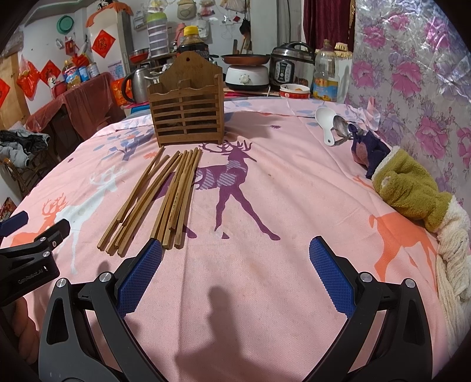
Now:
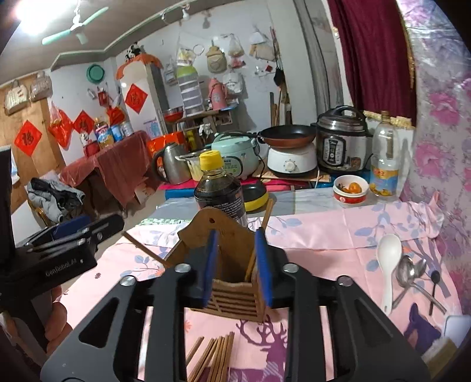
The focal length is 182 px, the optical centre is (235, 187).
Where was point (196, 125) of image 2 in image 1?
[160, 65]
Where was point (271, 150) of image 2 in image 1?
[229, 69]
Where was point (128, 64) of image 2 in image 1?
[99, 12]
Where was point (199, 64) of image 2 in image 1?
[169, 11]
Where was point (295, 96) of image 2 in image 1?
[257, 45]
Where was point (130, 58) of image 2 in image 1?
[103, 6]
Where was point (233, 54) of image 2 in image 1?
[204, 4]
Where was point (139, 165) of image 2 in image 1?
[103, 104]
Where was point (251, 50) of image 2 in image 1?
[222, 1]
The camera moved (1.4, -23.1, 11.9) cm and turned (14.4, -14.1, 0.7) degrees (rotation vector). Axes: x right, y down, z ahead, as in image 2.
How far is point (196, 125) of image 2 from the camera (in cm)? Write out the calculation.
In image 1: (160, 65)
Lens distortion: too large to triangulate
Depth ≈ 199.7 cm
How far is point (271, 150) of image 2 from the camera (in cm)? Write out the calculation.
In image 1: (229, 69)
Lens distortion: too large to triangulate
Depth ≈ 76.2 cm
